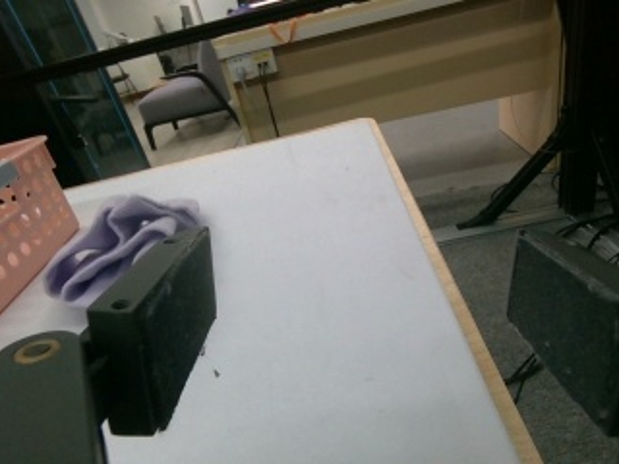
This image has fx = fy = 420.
i need the depth for the point at [14, 236]
Use metres. Roughly is fine. -> 0.31
Give a pixel on a wooden counter, and its distance along the optical axis in metres. Answer 'missing' if you can't see it. -> [383, 66], 1.54 metres
